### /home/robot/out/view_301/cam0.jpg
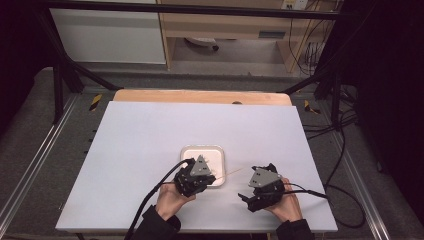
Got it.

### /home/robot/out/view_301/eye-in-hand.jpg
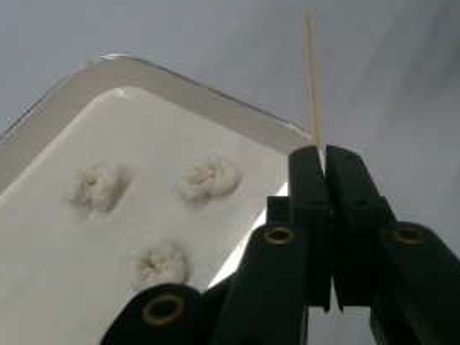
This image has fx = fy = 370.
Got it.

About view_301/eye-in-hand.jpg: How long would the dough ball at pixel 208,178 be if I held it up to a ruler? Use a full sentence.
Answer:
Measured along its longest side, the dough ball at pixel 208,178 is about 28 mm.
